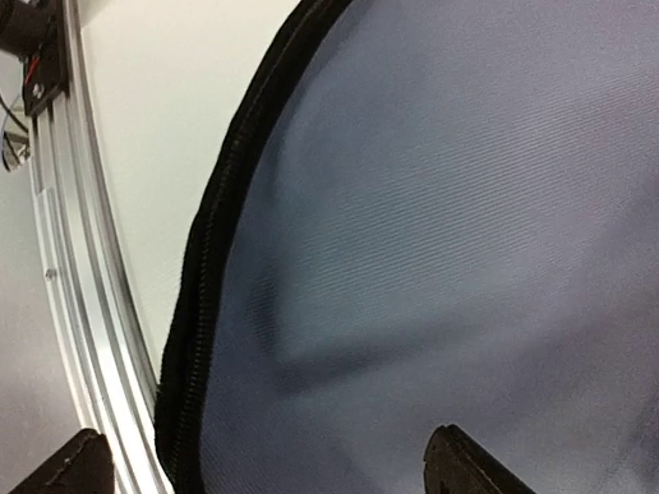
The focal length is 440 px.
L/R of the fabric @ [525, 338] w.r.t. gripper: Right
TCP to the fabric @ [525, 338] along tool axis: 80 mm
